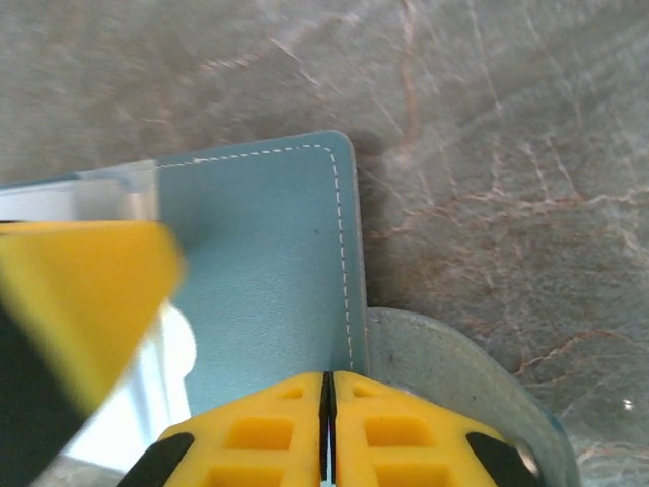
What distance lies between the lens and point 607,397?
8.2cm

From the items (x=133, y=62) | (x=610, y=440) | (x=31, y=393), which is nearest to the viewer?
(x=31, y=393)

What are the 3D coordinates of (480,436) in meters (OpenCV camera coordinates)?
(0.024, 0.031, 0.061)

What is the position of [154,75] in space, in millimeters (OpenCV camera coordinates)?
(-50, -47, 113)

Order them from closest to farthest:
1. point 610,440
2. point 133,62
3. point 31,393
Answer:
point 31,393 → point 610,440 → point 133,62

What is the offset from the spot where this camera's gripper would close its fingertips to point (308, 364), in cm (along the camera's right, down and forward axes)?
(-0.5, -0.4, 0.5)

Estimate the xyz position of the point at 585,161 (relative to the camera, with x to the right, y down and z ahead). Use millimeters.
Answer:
(49, -15, 75)

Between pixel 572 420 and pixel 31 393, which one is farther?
pixel 572 420

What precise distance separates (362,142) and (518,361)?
6.1cm

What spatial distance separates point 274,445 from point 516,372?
0.183 feet

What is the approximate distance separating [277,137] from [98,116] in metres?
0.07

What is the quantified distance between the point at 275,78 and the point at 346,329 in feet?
0.21

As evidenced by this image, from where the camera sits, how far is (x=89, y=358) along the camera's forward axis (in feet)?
0.22

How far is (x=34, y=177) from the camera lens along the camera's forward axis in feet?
0.48

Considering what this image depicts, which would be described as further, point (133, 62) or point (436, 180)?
point (133, 62)

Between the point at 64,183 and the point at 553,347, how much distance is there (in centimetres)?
14.5

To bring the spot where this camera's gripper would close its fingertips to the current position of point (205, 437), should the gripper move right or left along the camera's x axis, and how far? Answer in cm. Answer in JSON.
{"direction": "left", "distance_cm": 2.0}

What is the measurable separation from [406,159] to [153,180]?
0.07 metres

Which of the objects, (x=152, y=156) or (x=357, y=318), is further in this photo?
(x=152, y=156)

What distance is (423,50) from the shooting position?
0.271 ft

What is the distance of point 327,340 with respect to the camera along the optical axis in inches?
3.75

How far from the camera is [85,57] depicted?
0.402 feet

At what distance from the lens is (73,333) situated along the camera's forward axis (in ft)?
0.22

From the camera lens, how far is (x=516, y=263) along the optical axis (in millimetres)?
84

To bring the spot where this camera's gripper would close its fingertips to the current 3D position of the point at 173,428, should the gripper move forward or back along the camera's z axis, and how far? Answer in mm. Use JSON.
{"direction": "back", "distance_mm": 29}

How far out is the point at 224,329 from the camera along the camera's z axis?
10.6cm

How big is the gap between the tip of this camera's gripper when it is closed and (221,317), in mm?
35
